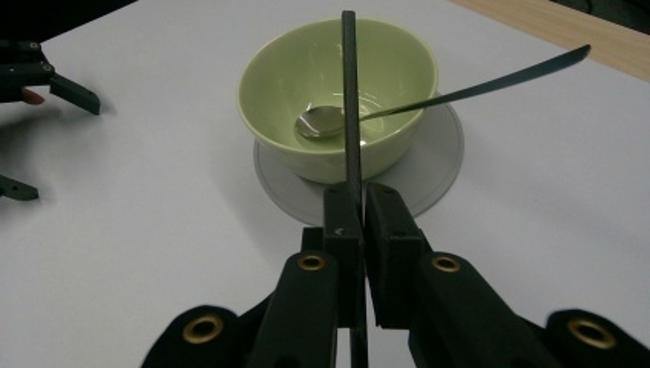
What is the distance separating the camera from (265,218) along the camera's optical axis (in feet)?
0.77

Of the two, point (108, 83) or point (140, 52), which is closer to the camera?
point (108, 83)

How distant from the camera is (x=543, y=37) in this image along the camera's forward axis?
33.7 centimetres

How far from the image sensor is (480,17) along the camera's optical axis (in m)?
0.33

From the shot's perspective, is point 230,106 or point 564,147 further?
point 230,106

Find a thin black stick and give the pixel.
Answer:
(350, 92)

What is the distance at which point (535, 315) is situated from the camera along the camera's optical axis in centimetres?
18.2

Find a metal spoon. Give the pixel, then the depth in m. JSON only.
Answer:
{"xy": [322, 120], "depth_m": 0.250}

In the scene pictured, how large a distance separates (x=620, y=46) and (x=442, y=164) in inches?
9.66

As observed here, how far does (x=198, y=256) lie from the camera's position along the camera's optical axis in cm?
22.6

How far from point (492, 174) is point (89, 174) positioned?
320 millimetres

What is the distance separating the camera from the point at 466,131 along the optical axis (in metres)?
0.26

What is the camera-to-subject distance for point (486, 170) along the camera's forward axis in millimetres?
234

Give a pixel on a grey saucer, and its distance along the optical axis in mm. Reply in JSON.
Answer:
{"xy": [440, 154], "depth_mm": 241}

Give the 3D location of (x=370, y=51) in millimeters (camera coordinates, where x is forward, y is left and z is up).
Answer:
(242, -33, 96)

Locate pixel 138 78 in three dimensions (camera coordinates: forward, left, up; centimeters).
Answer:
(34.3, 19.3, 10.9)

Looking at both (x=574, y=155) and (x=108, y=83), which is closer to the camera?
(x=574, y=155)

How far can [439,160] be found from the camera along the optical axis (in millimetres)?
238

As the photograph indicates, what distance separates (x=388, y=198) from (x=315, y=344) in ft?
0.17

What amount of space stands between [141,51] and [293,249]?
1.002 feet
